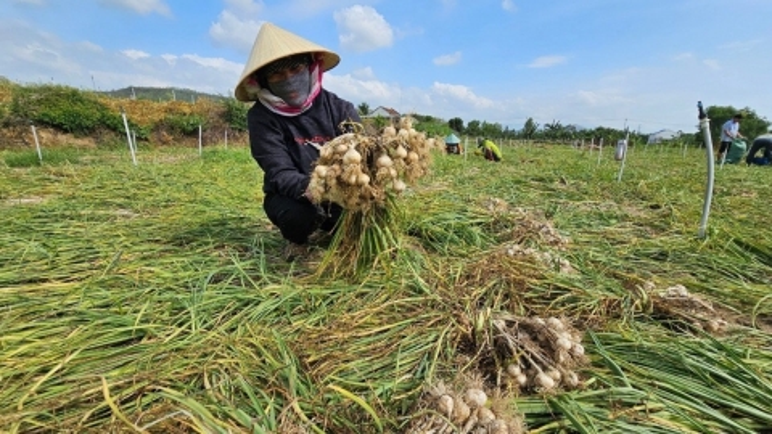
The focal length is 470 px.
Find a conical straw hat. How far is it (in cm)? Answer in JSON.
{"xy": [277, 50], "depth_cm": 193.1}
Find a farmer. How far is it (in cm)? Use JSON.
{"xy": [291, 129], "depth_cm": 218.8}
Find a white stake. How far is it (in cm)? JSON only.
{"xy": [710, 167], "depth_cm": 227.1}
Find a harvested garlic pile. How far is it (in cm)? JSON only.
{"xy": [370, 166], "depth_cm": 169.5}
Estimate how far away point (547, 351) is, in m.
1.33
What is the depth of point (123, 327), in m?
1.51
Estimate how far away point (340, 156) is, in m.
1.60
